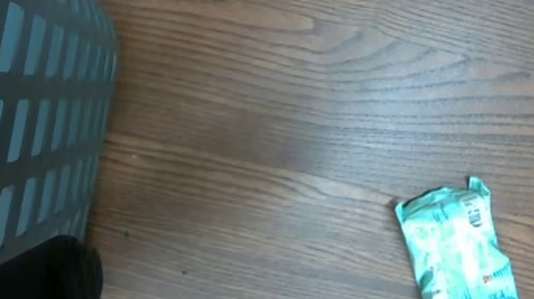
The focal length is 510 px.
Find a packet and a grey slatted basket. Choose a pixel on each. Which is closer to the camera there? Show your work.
Packet: pixel (461, 265), depth: about 38.5 cm
Grey slatted basket: pixel (5, 131), depth: about 19.7 cm
Depths: 19.7 < 38.5
Answer: grey slatted basket
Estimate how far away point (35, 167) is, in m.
0.233
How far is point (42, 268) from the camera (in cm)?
8.2
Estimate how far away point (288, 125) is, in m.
0.404
